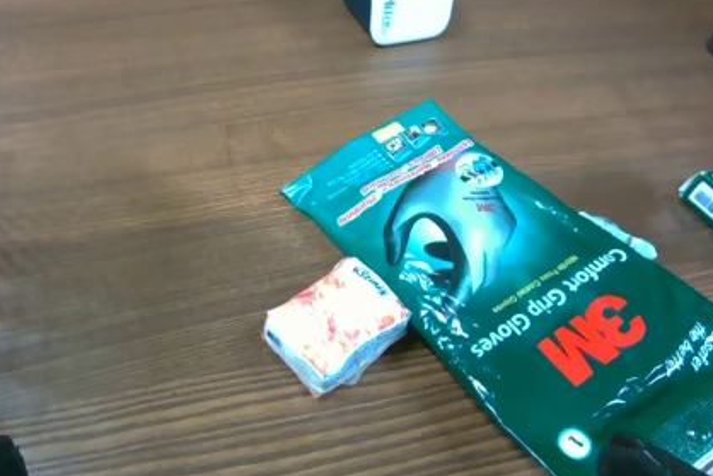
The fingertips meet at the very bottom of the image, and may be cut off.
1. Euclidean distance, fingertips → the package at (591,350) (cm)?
27.8
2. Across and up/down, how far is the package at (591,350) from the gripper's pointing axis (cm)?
right 16.1 / down 11.1
